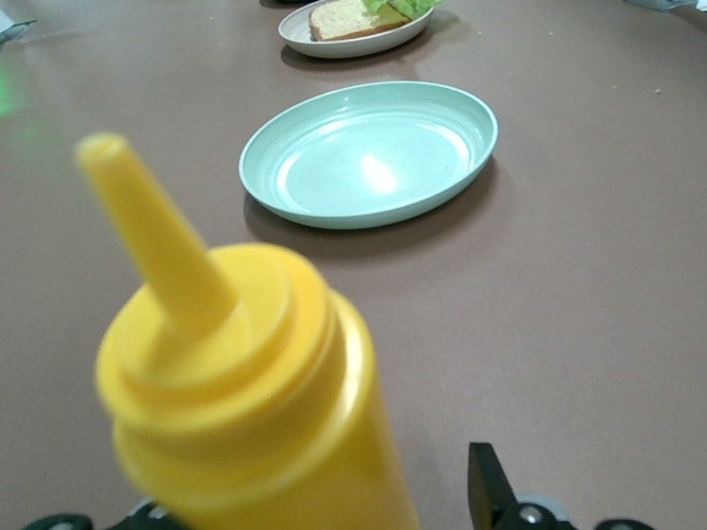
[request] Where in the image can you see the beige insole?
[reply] I can't tell, because I don't see any beige insole.
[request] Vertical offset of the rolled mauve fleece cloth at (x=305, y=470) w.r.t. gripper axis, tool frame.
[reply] This photo doesn't show any rolled mauve fleece cloth.
